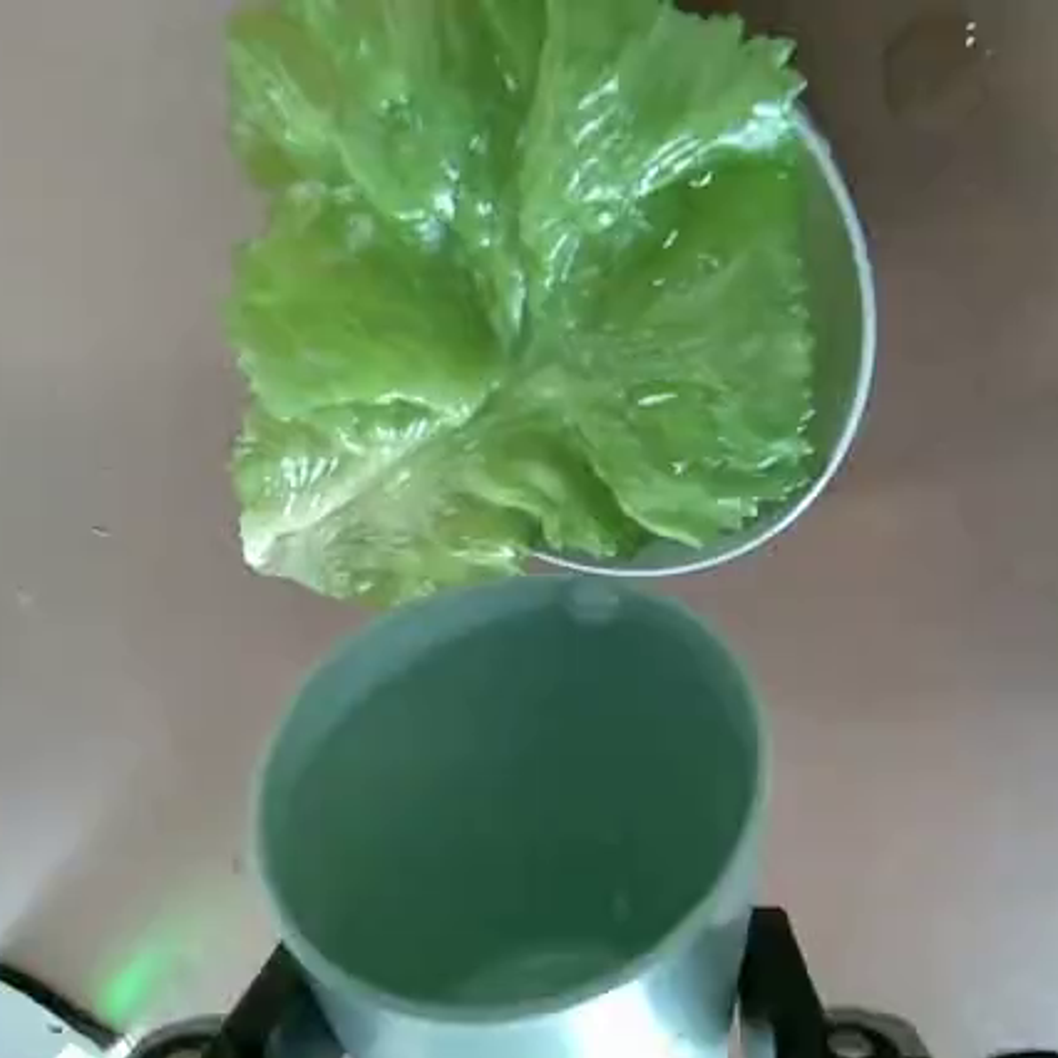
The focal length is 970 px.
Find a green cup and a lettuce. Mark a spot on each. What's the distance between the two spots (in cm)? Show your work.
Green cup: at (512, 833), depth ≈ 17.2 cm
Lettuce: at (500, 286), depth ≈ 18.8 cm
Offset across the image ≈ 10.3 cm
Depth offset = 18.8 - 17.2 = 1.6 cm
Total distance = √(offset across the image² + depth offset²) = √(10.3² + 1.6²) = 10.4 cm
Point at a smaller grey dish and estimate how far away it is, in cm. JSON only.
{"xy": [843, 348], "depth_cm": 17.3}
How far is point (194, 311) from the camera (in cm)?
28.8
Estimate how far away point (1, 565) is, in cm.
41.4
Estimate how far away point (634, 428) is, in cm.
19.5
